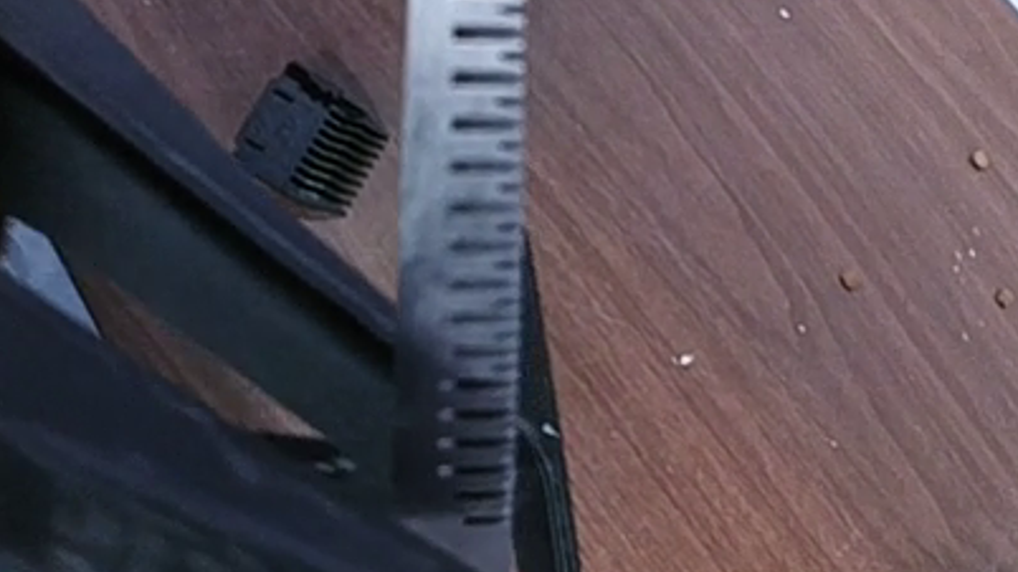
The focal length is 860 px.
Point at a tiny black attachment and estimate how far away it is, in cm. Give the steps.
Pixel: (307, 140)
Opposite edges: (254, 108), (366, 176)
Size in pixels = √((366 - 254)² + (176 - 108)²) = 131 px
Actual size ≈ 5.5 cm
Distance from the camera = focal length × actual size / size in pixels = 860 × 5.5 / 131 = 36.1 cm
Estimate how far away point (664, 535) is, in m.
0.316
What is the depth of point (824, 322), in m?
0.336
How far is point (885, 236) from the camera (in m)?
0.345
